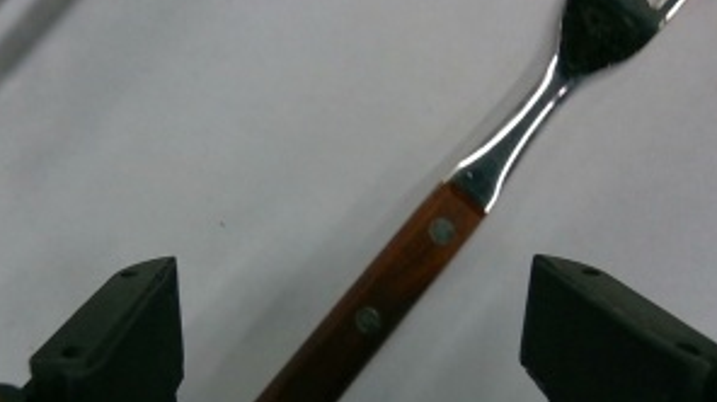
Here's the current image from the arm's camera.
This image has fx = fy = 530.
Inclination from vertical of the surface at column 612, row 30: 86 deg
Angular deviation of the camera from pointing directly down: 6 deg
